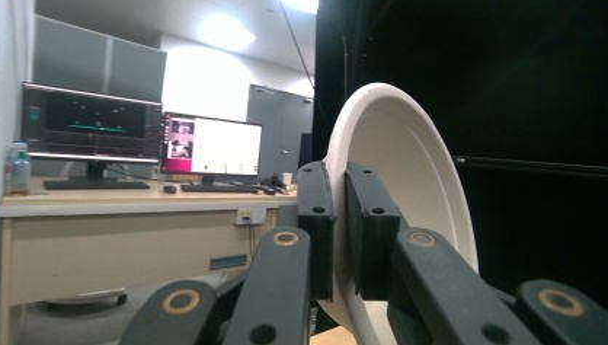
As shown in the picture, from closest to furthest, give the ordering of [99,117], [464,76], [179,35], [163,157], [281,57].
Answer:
1. [464,76]
2. [99,117]
3. [163,157]
4. [179,35]
5. [281,57]

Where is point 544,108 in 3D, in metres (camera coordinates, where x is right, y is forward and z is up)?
(0.827, 1.079, 0.220)

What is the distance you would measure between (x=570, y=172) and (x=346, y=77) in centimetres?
98.8

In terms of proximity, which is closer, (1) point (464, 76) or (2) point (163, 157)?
(1) point (464, 76)

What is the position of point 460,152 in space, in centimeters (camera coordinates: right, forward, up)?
(64.8, 130.6, 8.5)

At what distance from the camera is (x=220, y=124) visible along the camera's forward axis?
1881 mm

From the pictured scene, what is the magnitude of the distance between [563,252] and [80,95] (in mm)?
2086

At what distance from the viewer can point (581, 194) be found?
995 millimetres

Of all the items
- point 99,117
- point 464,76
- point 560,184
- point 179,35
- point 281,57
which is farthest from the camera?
point 281,57

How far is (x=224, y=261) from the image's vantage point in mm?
1662

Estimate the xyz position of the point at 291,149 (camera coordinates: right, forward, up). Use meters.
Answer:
(-0.205, 5.164, 0.382)

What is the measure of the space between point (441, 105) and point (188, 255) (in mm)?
1375

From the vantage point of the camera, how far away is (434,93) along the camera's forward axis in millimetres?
1413

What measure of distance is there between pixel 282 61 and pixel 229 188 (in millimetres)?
3661

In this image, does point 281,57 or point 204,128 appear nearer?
point 204,128

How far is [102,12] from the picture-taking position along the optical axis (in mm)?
3591

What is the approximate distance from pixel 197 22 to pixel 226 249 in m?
3.60

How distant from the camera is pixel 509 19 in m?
1.17

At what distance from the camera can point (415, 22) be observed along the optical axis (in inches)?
58.35

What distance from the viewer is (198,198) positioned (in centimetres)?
157.3

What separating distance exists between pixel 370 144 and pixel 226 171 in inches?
72.38

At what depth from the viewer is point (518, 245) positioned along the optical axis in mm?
1135

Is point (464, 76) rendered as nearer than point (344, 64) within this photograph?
Yes
